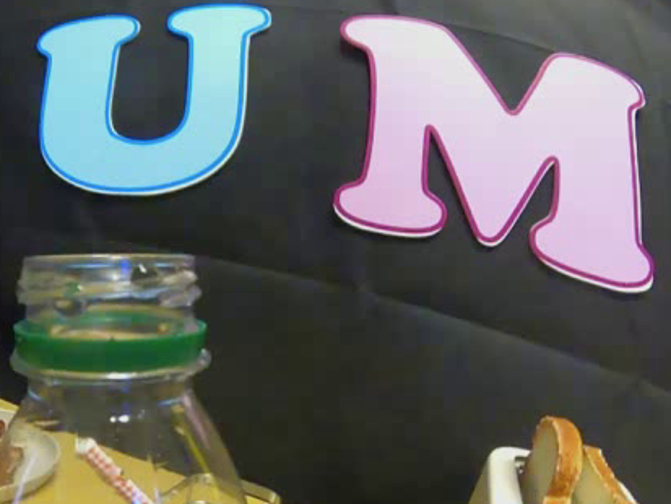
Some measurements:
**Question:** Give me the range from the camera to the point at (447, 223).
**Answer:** about 53.0 cm

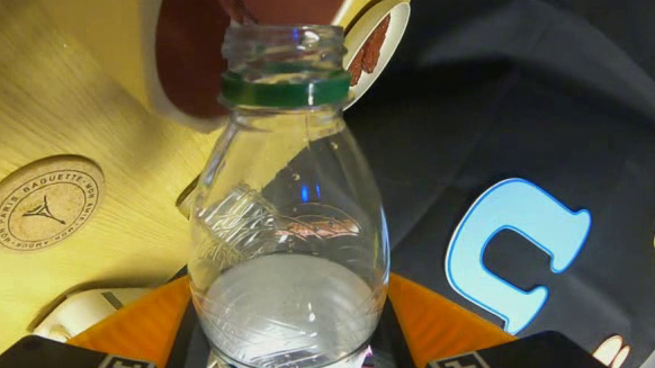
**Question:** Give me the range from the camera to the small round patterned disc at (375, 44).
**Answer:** about 48.2 cm

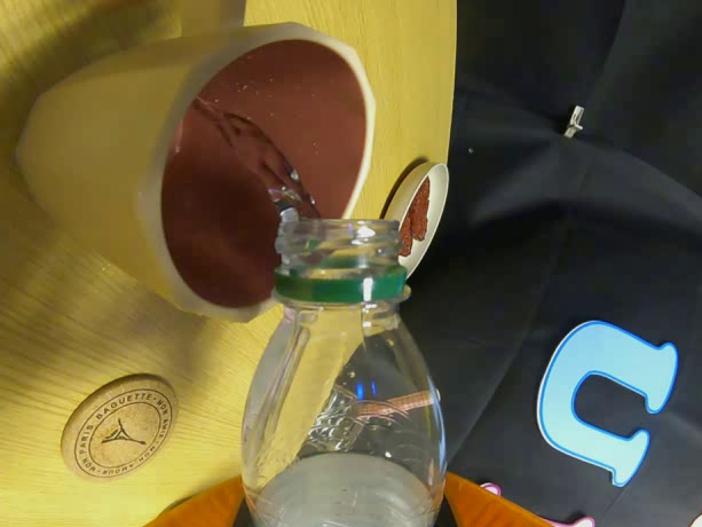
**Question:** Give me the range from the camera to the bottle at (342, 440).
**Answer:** about 8.0 cm

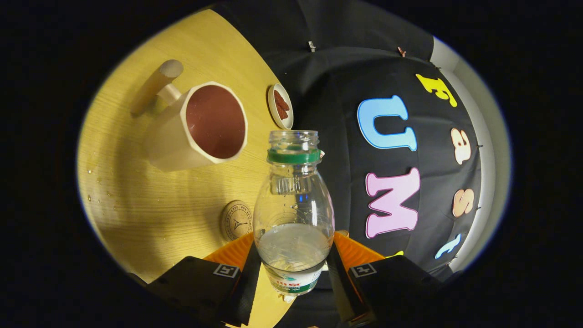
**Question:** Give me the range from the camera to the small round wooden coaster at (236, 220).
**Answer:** about 24.0 cm

